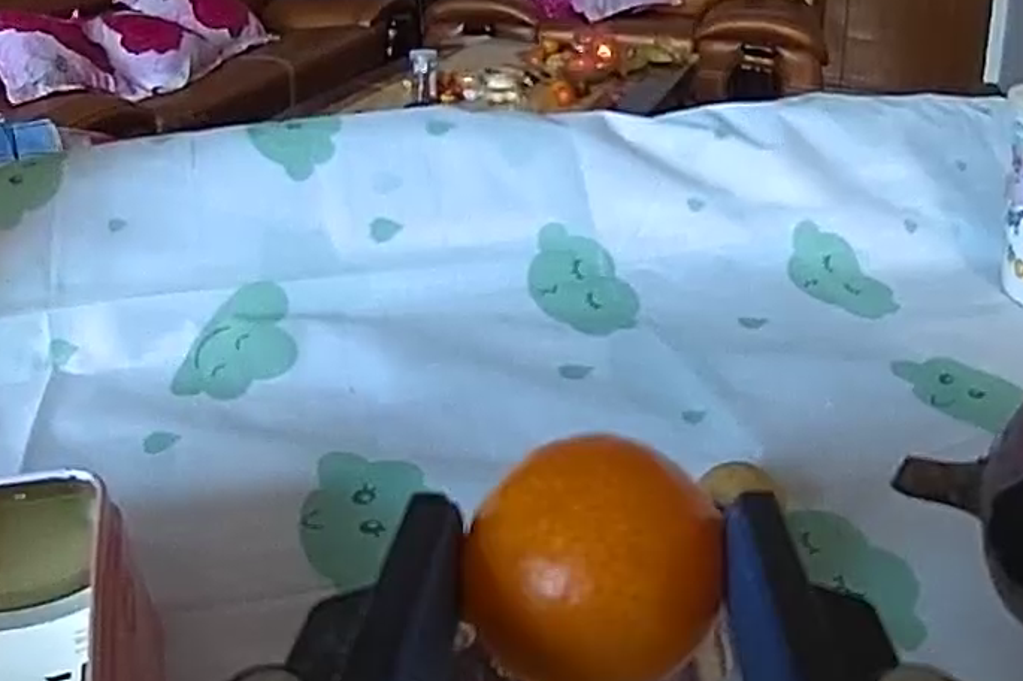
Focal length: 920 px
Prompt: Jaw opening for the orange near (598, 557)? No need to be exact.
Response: approx. 3 cm

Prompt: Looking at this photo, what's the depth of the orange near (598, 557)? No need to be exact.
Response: approx. 11 cm

